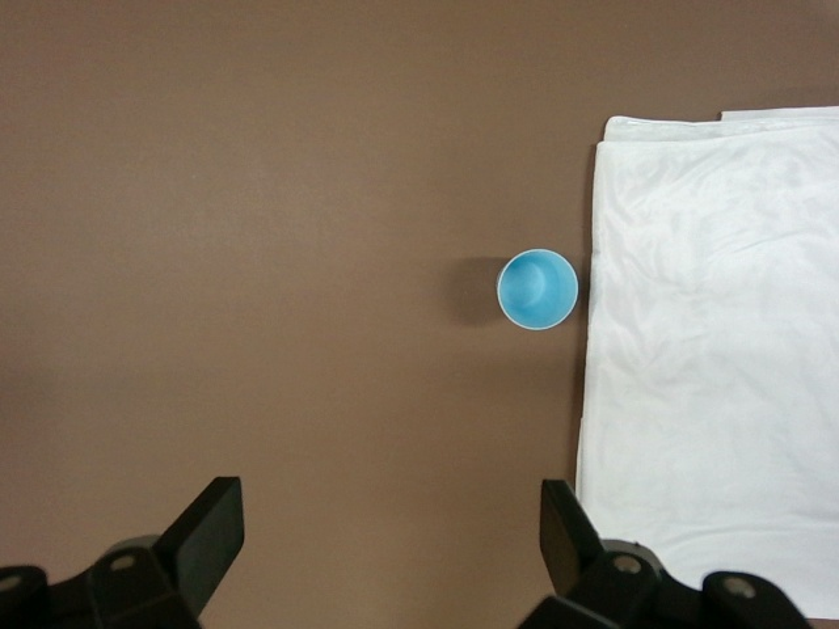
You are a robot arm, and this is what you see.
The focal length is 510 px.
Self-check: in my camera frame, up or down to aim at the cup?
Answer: Up, in the camera frame.
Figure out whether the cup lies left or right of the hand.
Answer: Right, I think.
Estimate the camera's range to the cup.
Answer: I'd estimate 55.9 cm.
